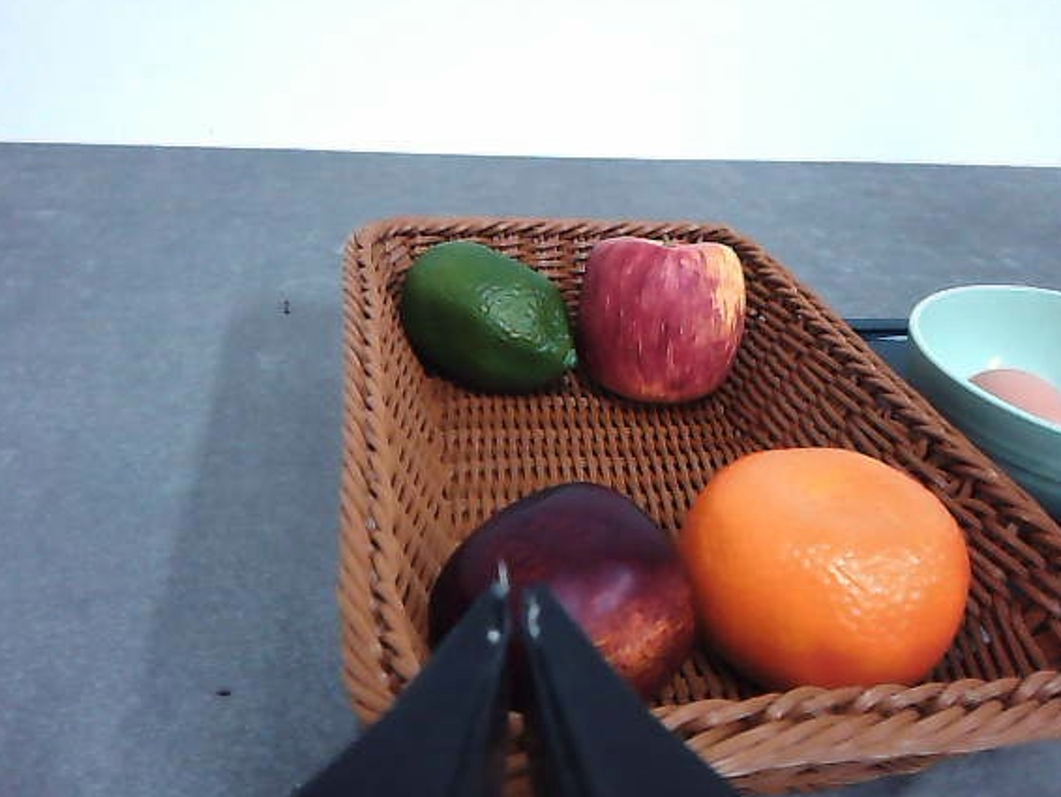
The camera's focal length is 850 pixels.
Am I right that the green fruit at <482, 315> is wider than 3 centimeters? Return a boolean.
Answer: True
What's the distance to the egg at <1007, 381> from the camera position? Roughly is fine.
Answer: Approximately 38 centimeters.
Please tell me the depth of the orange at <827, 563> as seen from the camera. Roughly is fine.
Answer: Approximately 22 centimeters.
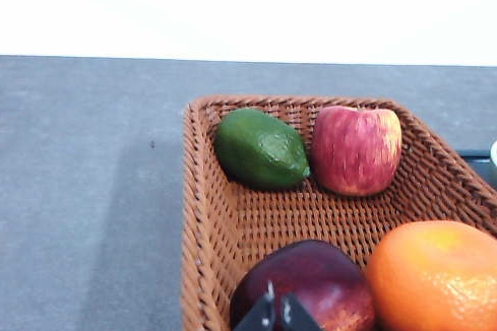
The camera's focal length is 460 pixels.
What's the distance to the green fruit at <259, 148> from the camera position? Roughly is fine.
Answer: Approximately 35 centimeters.
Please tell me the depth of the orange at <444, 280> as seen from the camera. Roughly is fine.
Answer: Approximately 22 centimeters.
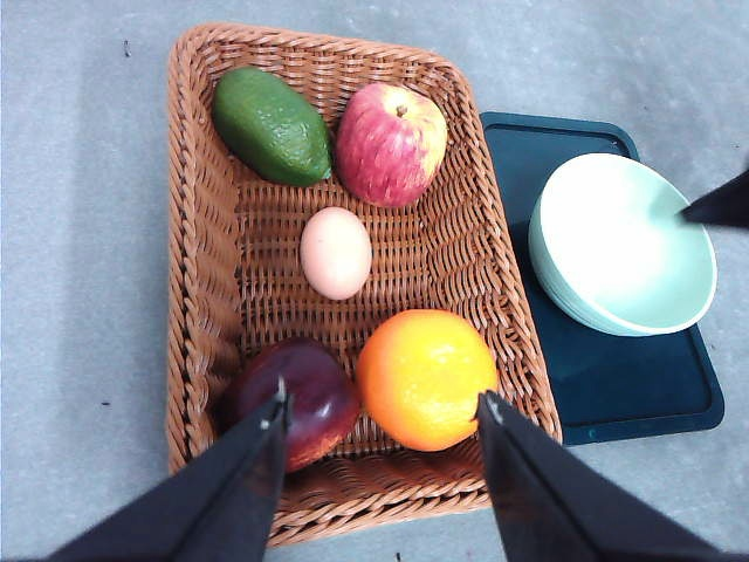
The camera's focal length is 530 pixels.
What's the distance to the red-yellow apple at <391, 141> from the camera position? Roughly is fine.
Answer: Approximately 32 centimeters.
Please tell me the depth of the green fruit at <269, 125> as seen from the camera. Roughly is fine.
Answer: Approximately 32 centimeters.
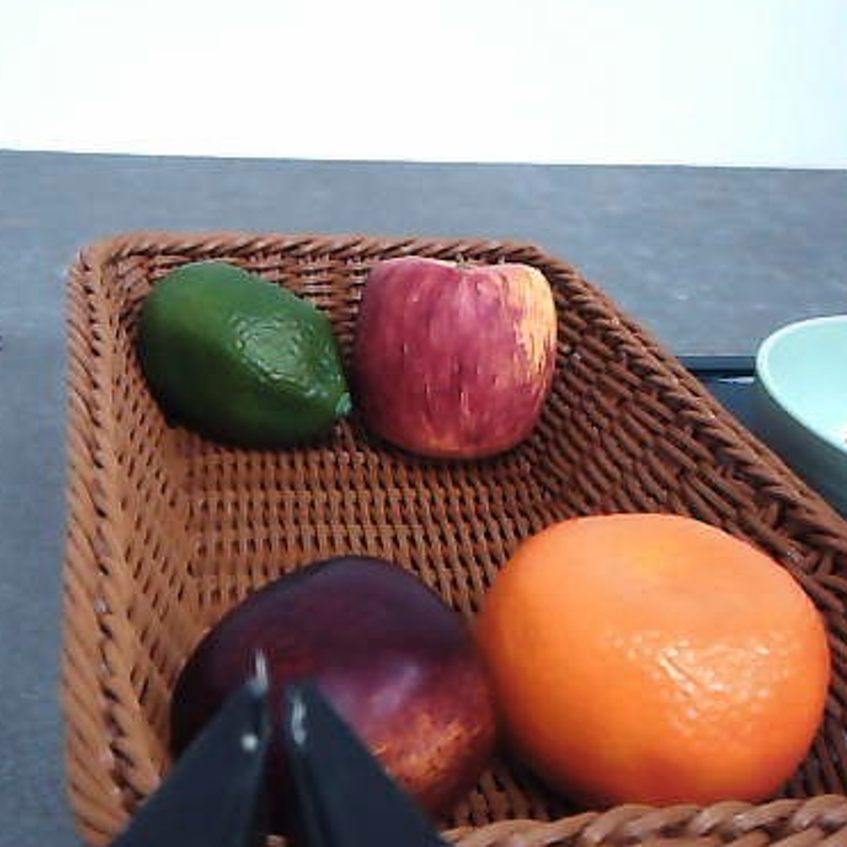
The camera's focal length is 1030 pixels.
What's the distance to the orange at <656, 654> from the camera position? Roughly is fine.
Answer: Approximately 22 centimeters.
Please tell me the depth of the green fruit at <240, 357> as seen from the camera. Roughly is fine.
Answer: Approximately 35 centimeters.
